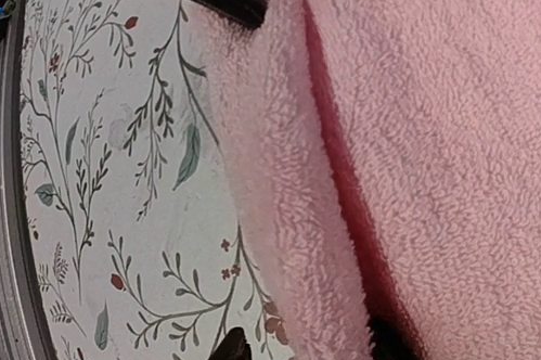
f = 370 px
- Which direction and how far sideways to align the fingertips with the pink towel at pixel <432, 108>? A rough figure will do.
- Approximately 3 centimeters to the right.
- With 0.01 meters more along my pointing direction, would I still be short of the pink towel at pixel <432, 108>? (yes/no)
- yes
